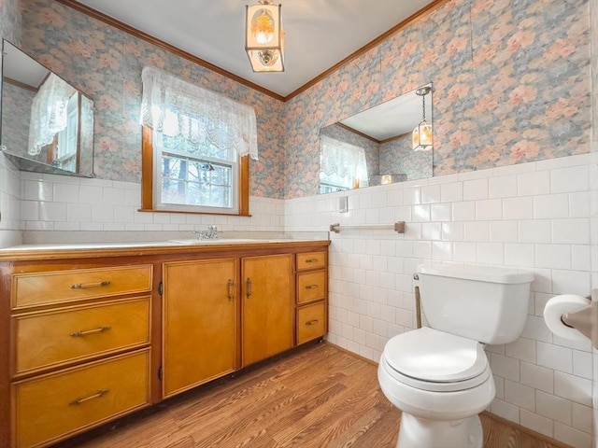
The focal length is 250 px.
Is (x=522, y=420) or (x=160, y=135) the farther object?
(x=160, y=135)

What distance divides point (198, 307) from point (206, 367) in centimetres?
37

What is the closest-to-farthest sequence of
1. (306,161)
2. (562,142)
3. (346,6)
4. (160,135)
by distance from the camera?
(562,142)
(346,6)
(160,135)
(306,161)

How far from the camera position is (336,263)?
2.20 m

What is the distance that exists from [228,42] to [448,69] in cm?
160

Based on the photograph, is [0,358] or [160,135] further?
[160,135]

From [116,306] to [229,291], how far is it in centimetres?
59

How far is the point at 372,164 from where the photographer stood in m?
1.95

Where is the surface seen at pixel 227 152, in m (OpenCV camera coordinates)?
(-0.67, -0.67, 2.37)

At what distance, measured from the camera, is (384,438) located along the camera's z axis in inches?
48.1

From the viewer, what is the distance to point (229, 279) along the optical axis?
1.63m

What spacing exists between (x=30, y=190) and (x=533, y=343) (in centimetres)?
285

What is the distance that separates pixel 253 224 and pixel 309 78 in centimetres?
151

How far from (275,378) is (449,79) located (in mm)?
2214

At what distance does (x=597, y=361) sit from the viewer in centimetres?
90

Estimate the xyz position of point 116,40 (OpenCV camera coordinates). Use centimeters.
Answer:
(-129, -129, 179)

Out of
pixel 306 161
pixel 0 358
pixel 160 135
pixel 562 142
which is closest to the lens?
pixel 0 358

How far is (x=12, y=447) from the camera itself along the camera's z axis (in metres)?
1.01

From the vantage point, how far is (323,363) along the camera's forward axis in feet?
6.26

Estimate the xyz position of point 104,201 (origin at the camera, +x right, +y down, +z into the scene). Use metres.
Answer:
(-1.32, -0.16, 1.72)

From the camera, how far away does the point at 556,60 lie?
3.95 ft

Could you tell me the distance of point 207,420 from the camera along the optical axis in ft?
4.40

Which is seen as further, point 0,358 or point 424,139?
point 424,139
